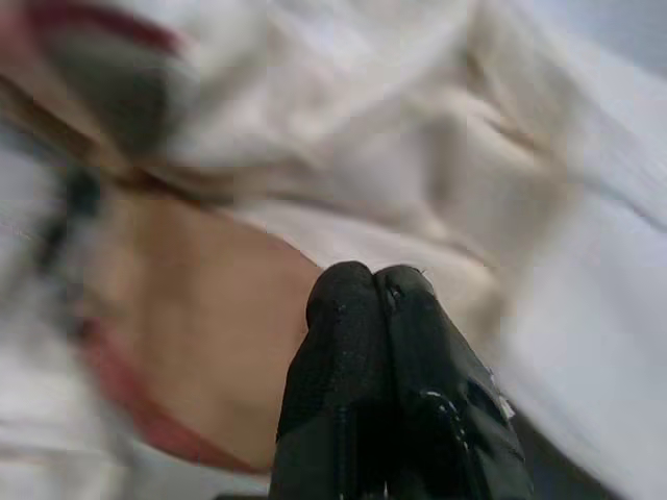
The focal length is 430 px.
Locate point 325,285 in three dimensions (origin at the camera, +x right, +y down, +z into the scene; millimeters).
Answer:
(-2, 7, 85)

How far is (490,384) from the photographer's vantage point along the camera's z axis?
6.5 cm

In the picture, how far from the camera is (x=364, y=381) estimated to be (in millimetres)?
61

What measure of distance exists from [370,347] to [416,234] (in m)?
0.066

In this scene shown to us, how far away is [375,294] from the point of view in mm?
80

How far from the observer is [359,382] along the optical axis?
2.40 inches

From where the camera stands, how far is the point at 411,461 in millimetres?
61

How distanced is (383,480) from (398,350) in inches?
0.77

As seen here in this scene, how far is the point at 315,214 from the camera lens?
130mm

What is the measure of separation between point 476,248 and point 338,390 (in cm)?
7.6

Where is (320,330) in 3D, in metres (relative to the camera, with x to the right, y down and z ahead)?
(-0.002, 0.013, 0.071)

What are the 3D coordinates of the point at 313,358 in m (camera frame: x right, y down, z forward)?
(-0.003, 0.017, 0.067)

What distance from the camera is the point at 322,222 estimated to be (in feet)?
0.424

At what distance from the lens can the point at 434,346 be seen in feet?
0.210

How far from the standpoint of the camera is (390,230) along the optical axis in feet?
0.420
